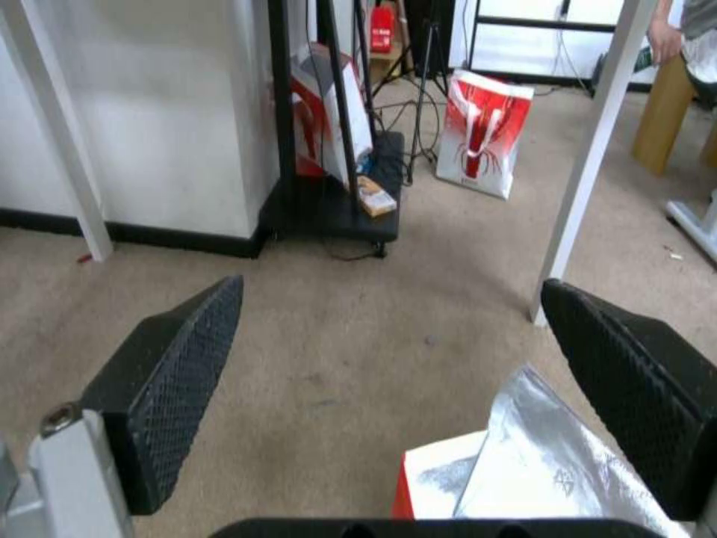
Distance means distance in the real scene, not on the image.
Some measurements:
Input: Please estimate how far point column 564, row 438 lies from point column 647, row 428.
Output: About 14.1 inches.
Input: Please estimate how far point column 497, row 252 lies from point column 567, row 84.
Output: About 83.3 inches.
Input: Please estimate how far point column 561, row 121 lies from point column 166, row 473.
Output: About 96.3 inches.
